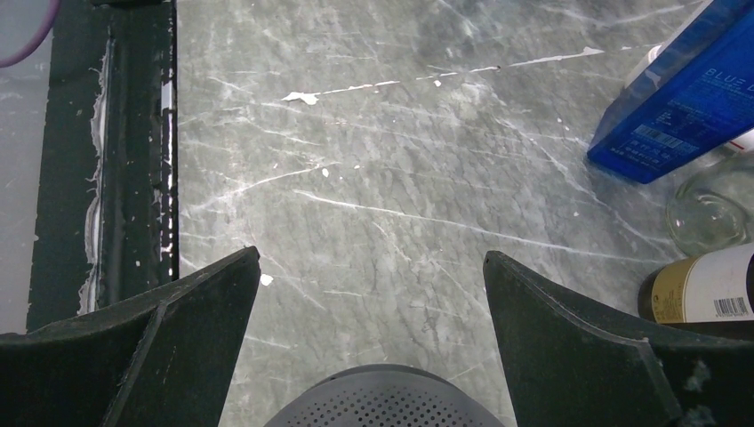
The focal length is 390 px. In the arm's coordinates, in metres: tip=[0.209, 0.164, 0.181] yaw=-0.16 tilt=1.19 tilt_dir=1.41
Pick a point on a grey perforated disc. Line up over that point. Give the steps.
Grey perforated disc: pixel (381, 398)
Where the gripper would land: (377, 302)
Error right in the picture: about 0.004 m
Error up in the picture: about -0.063 m
Picture right, in the arm's axes = (cos(yaw), sin(yaw)) = (cos(-0.16), sin(-0.16)) = (0.987, -0.159)
Picture up, in the arm's axes = (-sin(yaw), cos(yaw)) = (0.159, 0.987)
Move = error right * picture right + error up * picture up = 0.004 * (0.987, -0.159) + (-0.063) * (0.159, 0.987) = (-0.006, -0.063) m
Goal = tip + move = (0.209, 0.164) + (-0.006, -0.063) = (0.203, 0.101) m
Distance to move = sqrt((-0.006)^2 + (-0.063)^2) = 0.063 m
Lined up to begin with (within 0.02 m)? 0.063 >= 0.02, so no
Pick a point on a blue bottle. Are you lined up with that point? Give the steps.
Blue bottle: pixel (682, 110)
Where the gripper would land: (377, 302)
Error right in the picture: about 0.210 m
Error up in the picture: about 0.118 m
Picture right, in the arm's axes = (cos(yaw), sin(yaw)) = (cos(-0.16), sin(-0.16)) = (0.987, -0.159)
Picture up, in the arm's axes = (-sin(yaw), cos(yaw)) = (0.159, 0.987)
Move = error right * picture right + error up * picture up = 0.210 * (0.987, -0.159) + 0.118 * (0.159, 0.987) = (0.226, 0.083) m
Goal = tip + move = (0.209, 0.164) + (0.226, 0.083) = (0.435, 0.247) m
Distance to move = sqrt(0.226^2 + 0.083^2) = 0.241 m
Lined up (within 0.02 m)? 0.241 >= 0.02, so no
